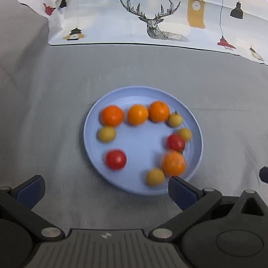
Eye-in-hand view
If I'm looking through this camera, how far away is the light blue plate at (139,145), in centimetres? 31 cm.
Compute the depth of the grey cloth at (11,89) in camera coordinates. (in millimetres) 248 mm.
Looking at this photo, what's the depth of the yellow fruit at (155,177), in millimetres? 268 mm.
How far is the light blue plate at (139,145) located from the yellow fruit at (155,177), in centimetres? 7 cm.
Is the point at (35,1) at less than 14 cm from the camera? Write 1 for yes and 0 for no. 0
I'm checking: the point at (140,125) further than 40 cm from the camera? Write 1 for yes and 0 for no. 0
